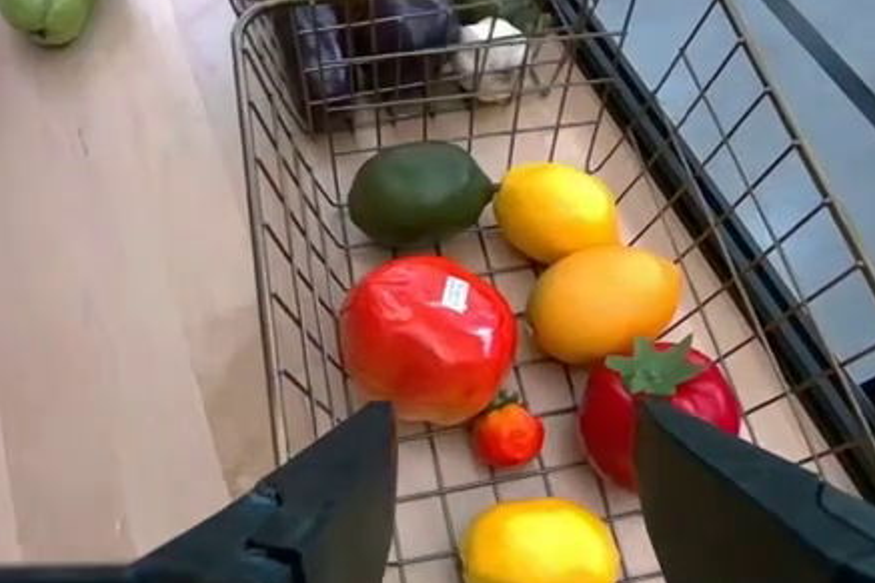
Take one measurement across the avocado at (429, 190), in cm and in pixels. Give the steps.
Real span ≈ 7.9 cm
Edges: (347, 209), (487, 178)
Apparent span = √((487 - 347)² + (209 - 178)²) = 143 px
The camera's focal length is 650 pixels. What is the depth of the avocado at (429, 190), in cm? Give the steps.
Depth = focal length · real span / apparent span = 650 · 7.9 / 143 = 35.9 cm
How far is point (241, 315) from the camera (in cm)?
34.9
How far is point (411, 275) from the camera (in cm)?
29.3
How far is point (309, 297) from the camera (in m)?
0.36
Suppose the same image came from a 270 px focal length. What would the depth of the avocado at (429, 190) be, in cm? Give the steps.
Depth = focal length · real span / apparent span = 270 · 7.9 / 143 = 14.9 cm
